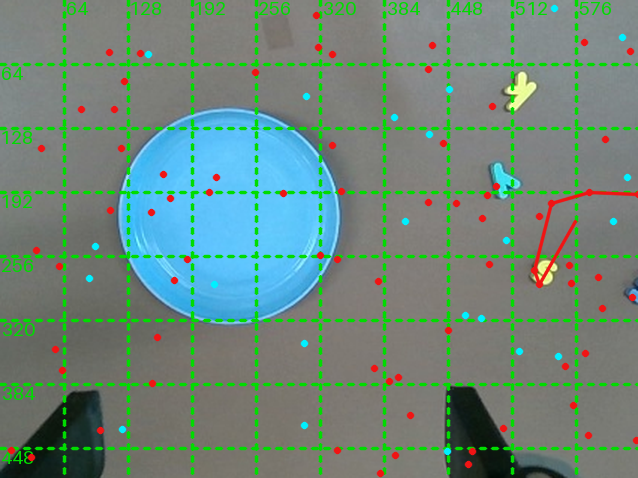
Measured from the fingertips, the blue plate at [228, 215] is 38.6 centimetres away.
